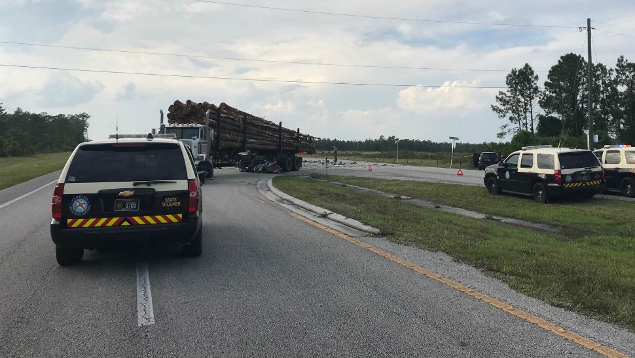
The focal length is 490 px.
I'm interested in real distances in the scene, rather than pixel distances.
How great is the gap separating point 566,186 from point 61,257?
1315cm

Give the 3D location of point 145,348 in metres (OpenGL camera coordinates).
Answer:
(-1.41, -1.39, -4.06)

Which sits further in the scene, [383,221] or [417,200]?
[417,200]

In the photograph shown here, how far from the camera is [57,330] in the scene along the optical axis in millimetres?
4465

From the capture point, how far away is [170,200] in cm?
675

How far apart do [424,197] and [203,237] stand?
8992mm

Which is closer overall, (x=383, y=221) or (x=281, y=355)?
(x=281, y=355)

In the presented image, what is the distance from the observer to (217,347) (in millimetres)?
4059

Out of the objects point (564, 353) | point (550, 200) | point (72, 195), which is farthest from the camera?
point (550, 200)

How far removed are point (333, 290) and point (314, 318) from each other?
96 cm

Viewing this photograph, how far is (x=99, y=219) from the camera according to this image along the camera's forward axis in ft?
21.2

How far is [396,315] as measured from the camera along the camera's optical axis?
4758mm

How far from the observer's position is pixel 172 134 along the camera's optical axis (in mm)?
10914

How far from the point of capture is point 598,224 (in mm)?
10461

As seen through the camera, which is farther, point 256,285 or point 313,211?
point 313,211

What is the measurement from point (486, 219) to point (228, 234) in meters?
5.83

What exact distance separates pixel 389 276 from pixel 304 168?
3447 centimetres

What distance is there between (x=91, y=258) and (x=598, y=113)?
8456 cm

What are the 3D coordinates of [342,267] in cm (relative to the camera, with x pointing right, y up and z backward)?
(34, -121, -675)

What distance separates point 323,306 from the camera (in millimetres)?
5055

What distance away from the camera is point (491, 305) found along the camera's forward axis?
16.5ft

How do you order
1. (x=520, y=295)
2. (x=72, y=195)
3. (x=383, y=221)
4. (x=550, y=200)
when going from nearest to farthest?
(x=520, y=295) < (x=72, y=195) < (x=383, y=221) < (x=550, y=200)

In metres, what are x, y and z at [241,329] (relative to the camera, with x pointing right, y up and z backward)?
(-0.68, -1.35, -4.43)
